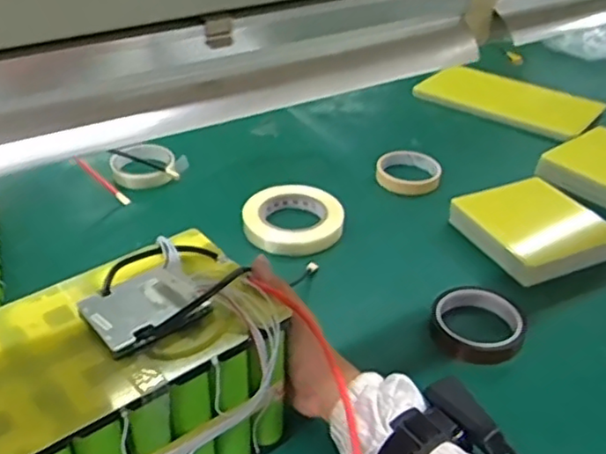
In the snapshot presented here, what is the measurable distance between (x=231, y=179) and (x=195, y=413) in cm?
47.1

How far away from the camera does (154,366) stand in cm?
42.1

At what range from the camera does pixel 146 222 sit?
0.854 metres

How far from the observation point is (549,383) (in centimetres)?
58.9

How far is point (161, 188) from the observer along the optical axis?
2.822 ft

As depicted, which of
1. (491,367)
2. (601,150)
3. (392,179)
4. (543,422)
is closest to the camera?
(543,422)

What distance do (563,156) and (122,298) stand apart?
77.5 centimetres

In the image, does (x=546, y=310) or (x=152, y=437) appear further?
(x=546, y=310)

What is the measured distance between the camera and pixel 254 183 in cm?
88.4

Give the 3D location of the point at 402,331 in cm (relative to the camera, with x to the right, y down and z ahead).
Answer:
(10.3, 10.9, 67.1)

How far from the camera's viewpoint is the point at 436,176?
2.847 feet

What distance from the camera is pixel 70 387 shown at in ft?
1.325

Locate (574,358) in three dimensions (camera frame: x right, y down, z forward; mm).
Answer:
(254, 124, 614)

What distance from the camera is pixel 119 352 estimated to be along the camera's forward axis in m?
0.423

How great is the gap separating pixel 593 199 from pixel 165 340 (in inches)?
24.26

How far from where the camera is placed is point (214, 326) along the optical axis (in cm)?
46.4

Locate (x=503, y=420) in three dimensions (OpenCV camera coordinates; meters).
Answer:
(0.172, 0.167, 0.560)

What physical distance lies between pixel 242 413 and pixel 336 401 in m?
0.074

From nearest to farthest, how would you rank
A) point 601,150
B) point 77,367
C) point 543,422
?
point 77,367
point 543,422
point 601,150

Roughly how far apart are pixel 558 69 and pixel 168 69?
94.3cm

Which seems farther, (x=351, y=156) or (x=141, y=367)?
(x=351, y=156)

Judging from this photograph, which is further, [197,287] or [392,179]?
[392,179]

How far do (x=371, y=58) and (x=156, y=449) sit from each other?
0.311 m
